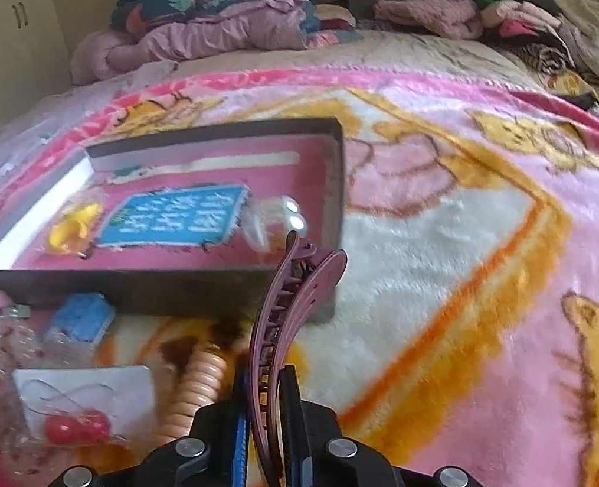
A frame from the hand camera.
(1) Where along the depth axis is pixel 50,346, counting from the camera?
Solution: 14.4 centimetres or so.
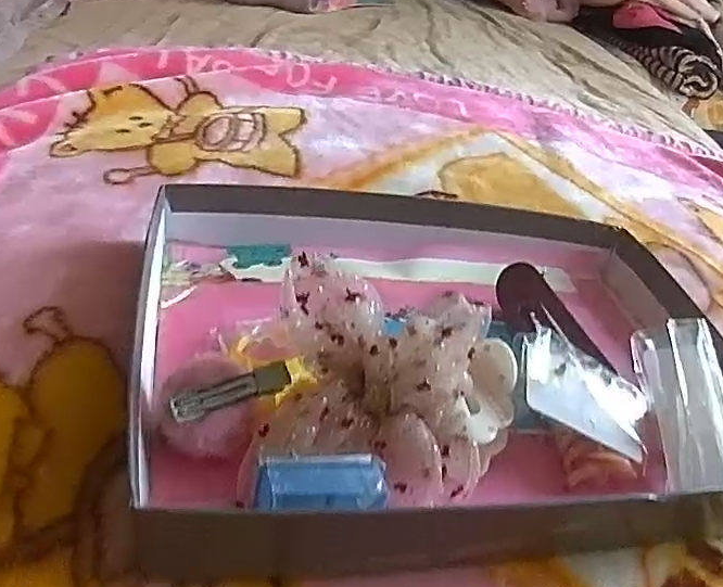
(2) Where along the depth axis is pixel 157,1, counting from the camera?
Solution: 112.7 centimetres or so.
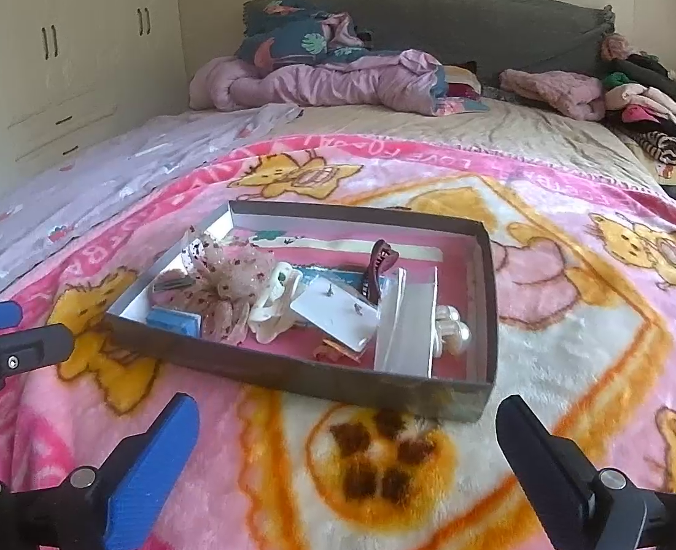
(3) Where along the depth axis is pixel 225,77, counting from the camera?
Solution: 144.7 centimetres or so.
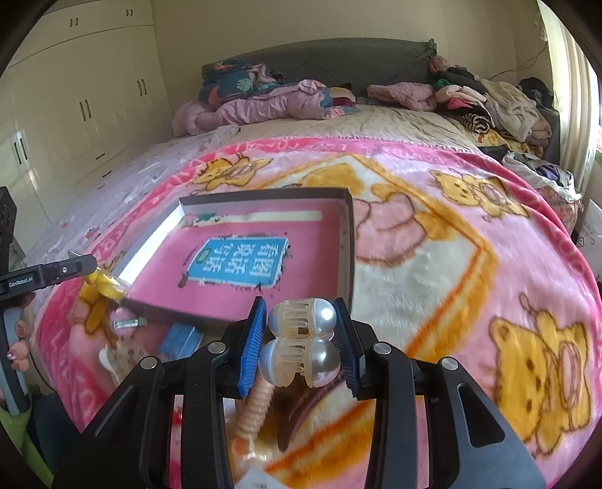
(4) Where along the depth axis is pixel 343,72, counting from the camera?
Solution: 145.8 centimetres or so.
